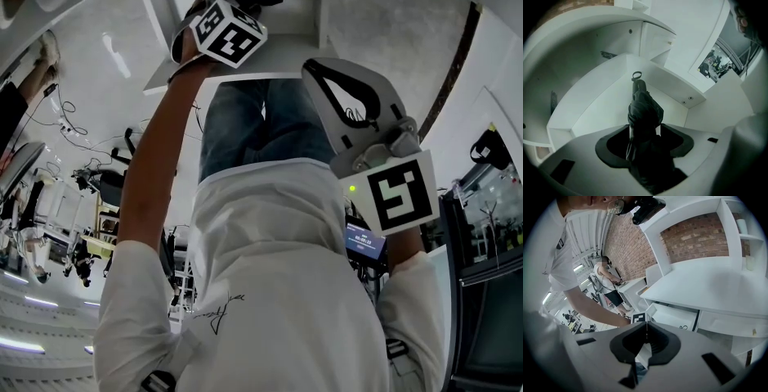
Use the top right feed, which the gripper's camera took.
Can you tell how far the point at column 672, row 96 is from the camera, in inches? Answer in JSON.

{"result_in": 7.8}

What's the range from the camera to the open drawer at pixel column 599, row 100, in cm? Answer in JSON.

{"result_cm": 16.2}

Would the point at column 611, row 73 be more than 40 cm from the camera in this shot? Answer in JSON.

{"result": false}

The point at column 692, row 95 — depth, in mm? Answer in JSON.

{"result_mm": 148}

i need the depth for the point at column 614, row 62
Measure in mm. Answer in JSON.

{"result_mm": 151}

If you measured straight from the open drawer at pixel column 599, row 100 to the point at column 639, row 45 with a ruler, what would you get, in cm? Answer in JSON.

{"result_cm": 21.9}

